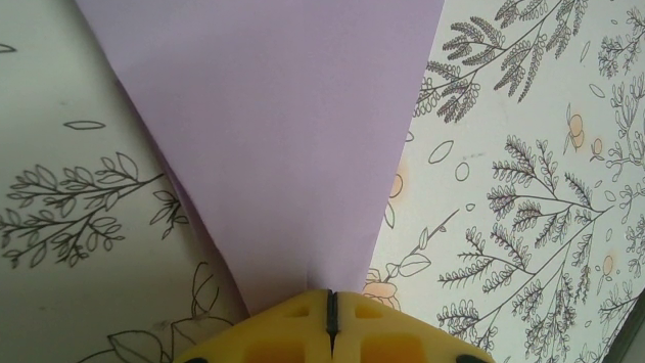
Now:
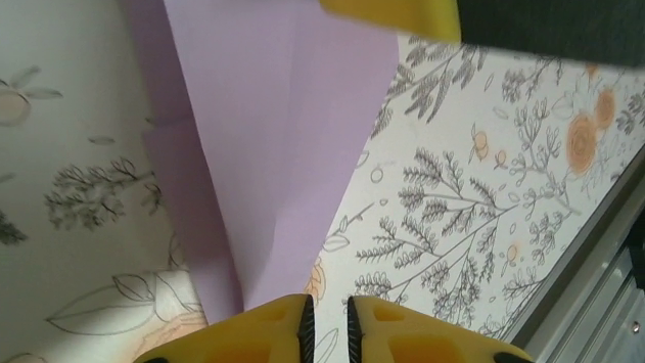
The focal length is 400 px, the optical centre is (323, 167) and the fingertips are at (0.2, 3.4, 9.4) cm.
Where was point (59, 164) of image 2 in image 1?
[17, 163]
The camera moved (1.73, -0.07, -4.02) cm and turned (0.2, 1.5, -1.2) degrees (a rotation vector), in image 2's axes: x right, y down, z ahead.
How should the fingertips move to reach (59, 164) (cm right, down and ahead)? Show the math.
Same point in image 1: (17, 163)
Lens distortion: small
Corrected for the turn = (17, 163) rotated by (-0.2, -1.5, 1.2) degrees = (0, 158)
Shift in x = 0 - 59 = -59 px
Pixels from centre = 0 - 323 = -323 px
Depth = (focal length * move right - pixels from centre * move ahead) / shift = (400 * 1.73 - (-323) * (-4.02)) / (-59) = (692 - 1298.46) / (-59) = -606.46 / (-59) = 10.3 cm
Right of the camera = (x - centre x) * depth / focal length = (59 - 323) * 10.3 / 400 = -6.8 cm
Down from the camera = (y - centre y) * depth / focal length = (164 - 167) * 10.3 / 400 = -0.1 cm
From the fingertips = (right, down, depth) - fingertips = (-6.8, -0.1, 10.3) - (0.2, 3.4, 9.4) = (-7.0, -3.5, 0.9) cm
Between the fingers? no
